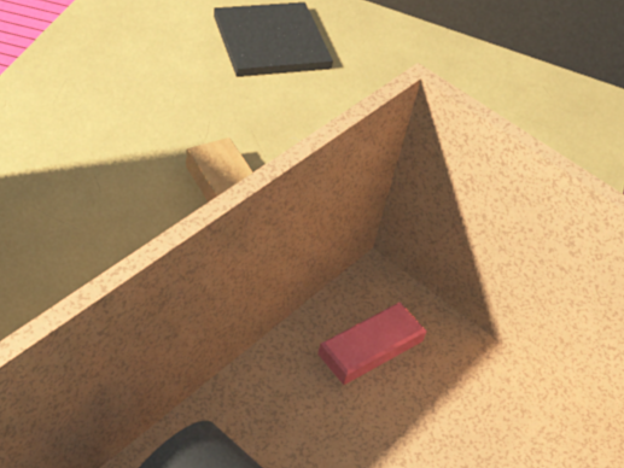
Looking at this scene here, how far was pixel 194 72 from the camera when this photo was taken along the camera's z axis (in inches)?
24.56

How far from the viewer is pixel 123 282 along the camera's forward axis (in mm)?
359

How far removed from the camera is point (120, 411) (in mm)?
420

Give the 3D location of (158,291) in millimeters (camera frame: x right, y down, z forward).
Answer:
(-58, 22, 383)

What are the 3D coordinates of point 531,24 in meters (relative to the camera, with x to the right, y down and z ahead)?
(0.194, -0.185, 0.904)

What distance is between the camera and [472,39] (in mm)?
688

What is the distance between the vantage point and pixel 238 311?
0.454m

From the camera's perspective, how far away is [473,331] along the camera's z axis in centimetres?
51.7

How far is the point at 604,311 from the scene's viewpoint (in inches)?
17.95

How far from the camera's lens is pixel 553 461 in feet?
1.550

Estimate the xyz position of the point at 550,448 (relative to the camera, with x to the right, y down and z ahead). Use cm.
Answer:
(11.1, 10.0, 47.7)

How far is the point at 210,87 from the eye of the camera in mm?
617
